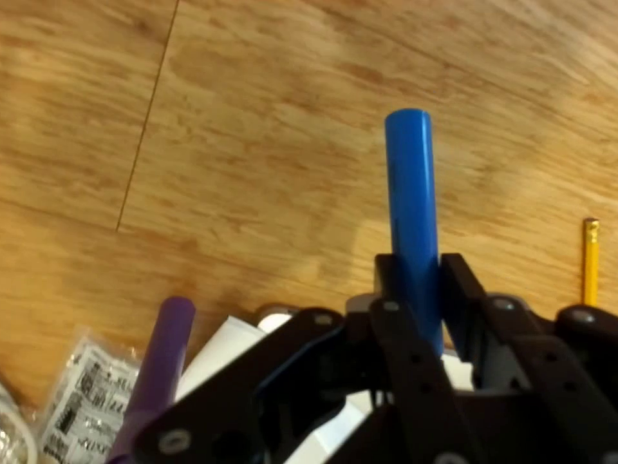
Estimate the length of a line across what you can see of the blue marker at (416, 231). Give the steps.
Real span: about 1.6 cm
Opposite edges: (391, 233), (436, 231)
Span in pixels = sqrt((436 - 391)^2 + (233 - 231)^2) = 45 px
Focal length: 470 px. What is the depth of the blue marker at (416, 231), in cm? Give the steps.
Distance = focal length * real span / span in pixels = 470 * 1.6 / 45 = 16.7 cm
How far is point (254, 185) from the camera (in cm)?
24.5
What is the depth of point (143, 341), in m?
0.259
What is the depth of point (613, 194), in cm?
28.3
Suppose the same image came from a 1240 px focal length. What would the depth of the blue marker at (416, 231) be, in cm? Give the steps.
Distance = focal length * real span / span in pixels = 1240 * 1.6 / 45 = 44.1 cm
